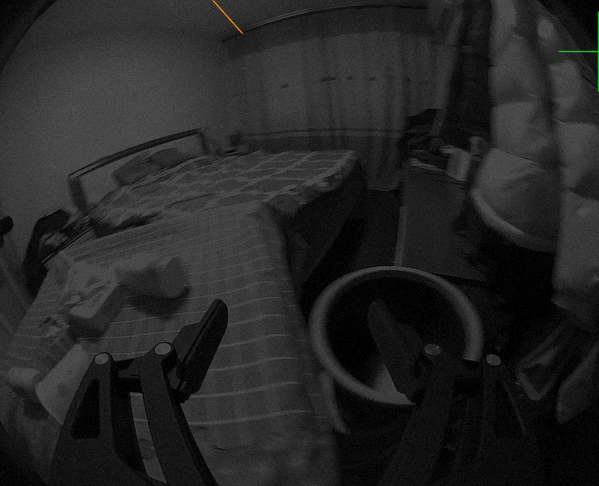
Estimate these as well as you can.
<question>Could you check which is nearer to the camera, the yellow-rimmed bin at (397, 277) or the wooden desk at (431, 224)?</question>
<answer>the yellow-rimmed bin</answer>
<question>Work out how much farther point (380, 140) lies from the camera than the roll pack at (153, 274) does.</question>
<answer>7.3 ft</answer>
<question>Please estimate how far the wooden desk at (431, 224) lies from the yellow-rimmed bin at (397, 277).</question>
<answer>1.7 ft</answer>
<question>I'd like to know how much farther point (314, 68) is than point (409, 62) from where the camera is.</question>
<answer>1.6 ft</answer>
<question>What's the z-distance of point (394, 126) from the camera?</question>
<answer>7.7 ft</answer>
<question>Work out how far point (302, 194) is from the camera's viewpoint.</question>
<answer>3.6 ft</answer>
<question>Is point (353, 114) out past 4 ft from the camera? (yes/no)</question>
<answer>yes</answer>
